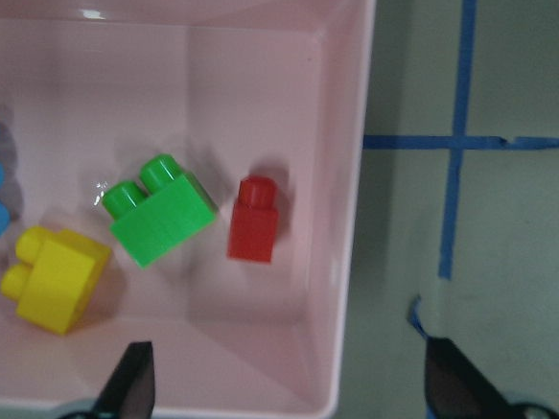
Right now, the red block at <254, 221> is 15 centimetres from the gripper tips.
